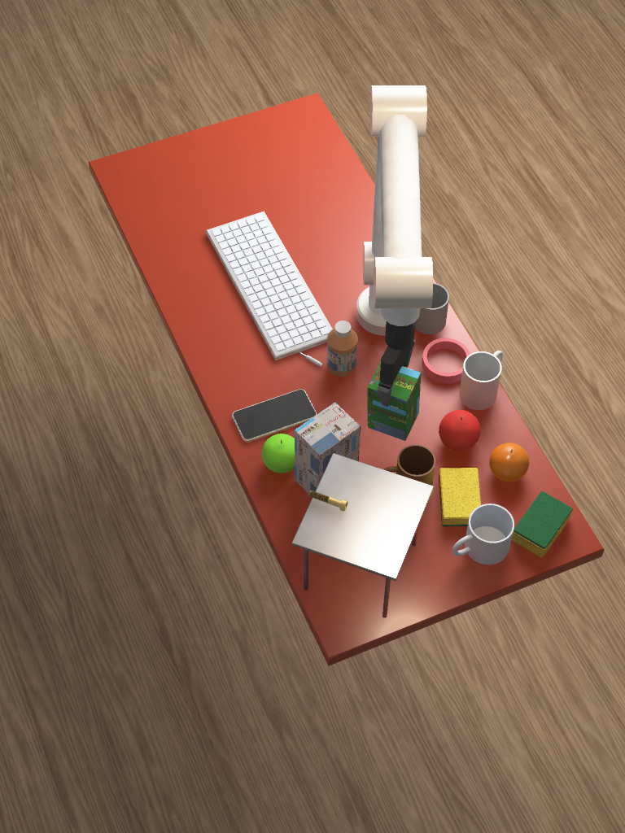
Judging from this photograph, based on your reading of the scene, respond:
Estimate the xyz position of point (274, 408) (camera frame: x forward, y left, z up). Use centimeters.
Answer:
(276.7, 7.1, 1.5)

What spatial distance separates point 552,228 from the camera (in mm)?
4102

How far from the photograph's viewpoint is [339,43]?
453.0 centimetres

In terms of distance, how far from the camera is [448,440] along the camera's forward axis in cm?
268.3

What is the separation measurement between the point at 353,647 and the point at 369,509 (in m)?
0.244

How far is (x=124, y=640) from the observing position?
3.375 meters

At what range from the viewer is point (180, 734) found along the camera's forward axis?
324.7 cm

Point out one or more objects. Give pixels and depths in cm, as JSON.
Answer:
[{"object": "phone", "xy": [273, 415], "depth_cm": 275.9}, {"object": "mug", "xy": [487, 534], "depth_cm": 261.9}]

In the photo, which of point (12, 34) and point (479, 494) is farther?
point (12, 34)

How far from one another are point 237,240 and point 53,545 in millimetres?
967

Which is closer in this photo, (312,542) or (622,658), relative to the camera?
(312,542)

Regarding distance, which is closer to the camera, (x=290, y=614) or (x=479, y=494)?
(x=479, y=494)

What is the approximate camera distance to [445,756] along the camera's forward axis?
3.220m

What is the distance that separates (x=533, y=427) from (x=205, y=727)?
1.134 meters

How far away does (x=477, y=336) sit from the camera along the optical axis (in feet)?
12.741

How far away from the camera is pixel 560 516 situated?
8.538 feet

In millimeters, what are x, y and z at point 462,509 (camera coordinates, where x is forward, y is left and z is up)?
(2618, -267, -166)

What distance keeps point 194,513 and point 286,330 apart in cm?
84.5
